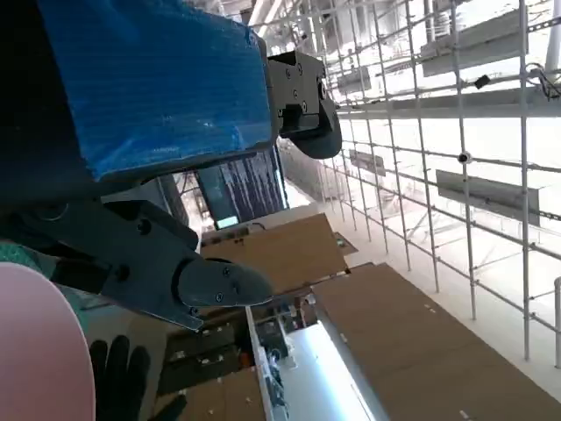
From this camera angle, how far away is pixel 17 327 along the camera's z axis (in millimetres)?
279

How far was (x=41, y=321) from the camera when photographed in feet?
0.951
